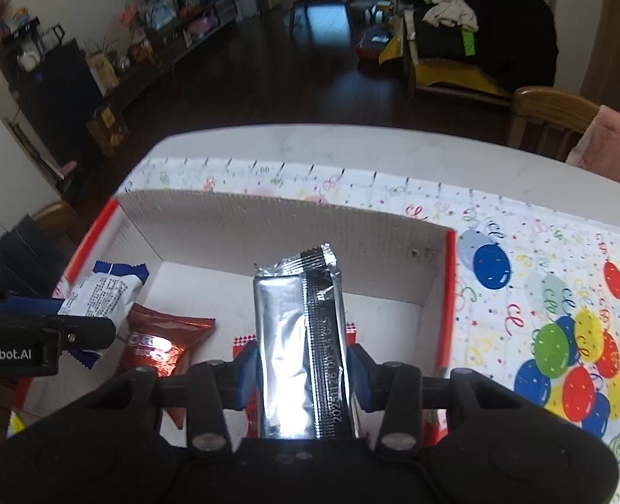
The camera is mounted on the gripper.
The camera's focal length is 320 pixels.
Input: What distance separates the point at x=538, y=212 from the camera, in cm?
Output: Roughly 30.9 centimeters.
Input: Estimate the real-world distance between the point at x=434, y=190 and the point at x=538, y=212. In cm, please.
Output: They're about 13.4 centimeters apart.
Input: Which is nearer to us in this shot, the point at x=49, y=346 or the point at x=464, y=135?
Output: Closer: the point at x=49, y=346
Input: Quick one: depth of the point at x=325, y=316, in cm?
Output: About 13.8 centimeters from the camera.
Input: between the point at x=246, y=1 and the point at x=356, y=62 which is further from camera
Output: The point at x=246, y=1 is more distant.
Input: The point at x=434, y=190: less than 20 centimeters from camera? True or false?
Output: false
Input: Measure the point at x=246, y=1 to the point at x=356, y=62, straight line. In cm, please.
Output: About 251.2 centimeters, straight-line.
